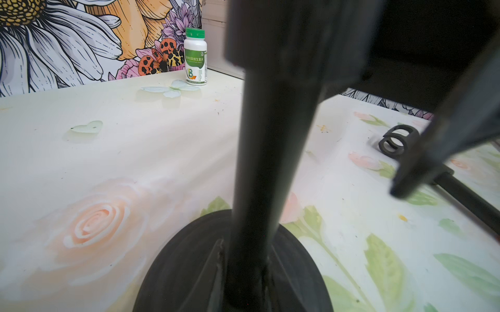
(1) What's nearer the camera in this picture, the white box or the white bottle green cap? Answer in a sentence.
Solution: Weighing the white box against the white bottle green cap for camera distance, the nearer is the white bottle green cap.
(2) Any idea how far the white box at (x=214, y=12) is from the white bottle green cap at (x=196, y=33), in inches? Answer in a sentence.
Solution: The vector from the white box at (x=214, y=12) to the white bottle green cap at (x=196, y=33) has a length of 6.1 inches.
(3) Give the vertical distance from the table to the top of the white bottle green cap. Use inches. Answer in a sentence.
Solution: The top of the white bottle green cap is 4.1 inches above the table.
